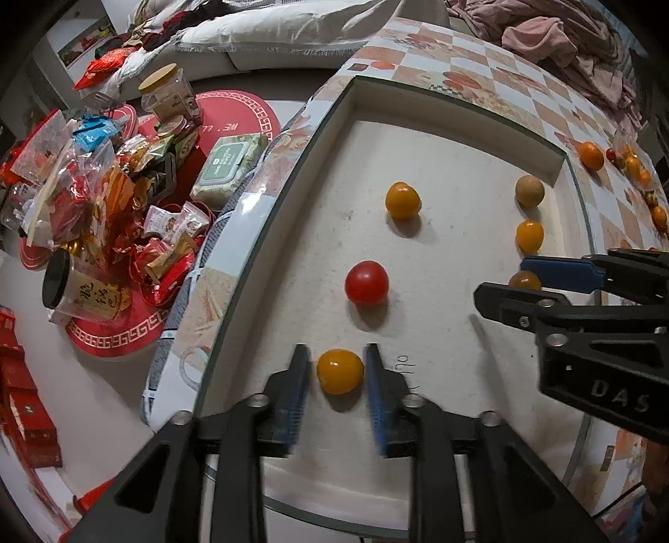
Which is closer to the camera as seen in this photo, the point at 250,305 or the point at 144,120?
the point at 250,305

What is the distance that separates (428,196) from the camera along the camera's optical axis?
0.160m

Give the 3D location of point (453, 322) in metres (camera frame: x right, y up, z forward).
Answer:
(0.065, -0.021, 0.132)

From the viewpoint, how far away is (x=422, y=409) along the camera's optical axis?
72mm

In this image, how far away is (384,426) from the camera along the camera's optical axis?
0.070 m

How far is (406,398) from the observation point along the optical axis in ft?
0.259

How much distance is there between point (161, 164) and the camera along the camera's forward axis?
1.137 feet

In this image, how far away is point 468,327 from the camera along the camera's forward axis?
0.430ft

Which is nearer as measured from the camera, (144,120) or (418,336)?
(418,336)

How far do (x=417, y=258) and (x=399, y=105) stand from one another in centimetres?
14.6

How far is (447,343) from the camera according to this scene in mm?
129

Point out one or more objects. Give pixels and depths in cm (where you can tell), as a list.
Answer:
- yellow tomato (340, 371): 11.1 cm
- dark amber fruit (524, 280): 12.0 cm
- tangerine (590, 155)
- jar (167, 94): 36.5 cm
- brown round fruit (529, 190): 14.1 cm
- red tomato (367, 283): 12.1 cm

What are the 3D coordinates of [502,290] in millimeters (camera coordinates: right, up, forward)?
(77, -3, 102)

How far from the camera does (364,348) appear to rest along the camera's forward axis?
13.1cm

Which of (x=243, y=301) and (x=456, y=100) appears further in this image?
(x=456, y=100)

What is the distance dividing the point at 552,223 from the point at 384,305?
16.7cm

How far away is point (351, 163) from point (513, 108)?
248 mm

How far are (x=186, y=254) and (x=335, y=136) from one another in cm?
27.1
